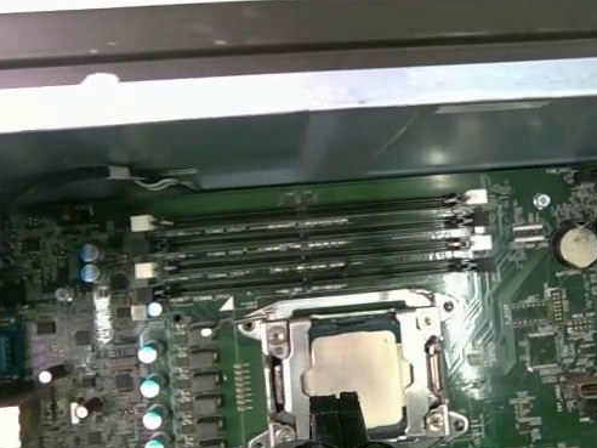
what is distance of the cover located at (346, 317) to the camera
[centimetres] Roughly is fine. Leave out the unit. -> 22
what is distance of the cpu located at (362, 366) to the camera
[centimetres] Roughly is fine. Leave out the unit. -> 22
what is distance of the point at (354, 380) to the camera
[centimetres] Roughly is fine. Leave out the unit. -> 21
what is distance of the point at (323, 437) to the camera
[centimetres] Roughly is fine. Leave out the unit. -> 13
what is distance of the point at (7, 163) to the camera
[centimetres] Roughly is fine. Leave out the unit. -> 15
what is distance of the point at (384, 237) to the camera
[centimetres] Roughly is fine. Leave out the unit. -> 23
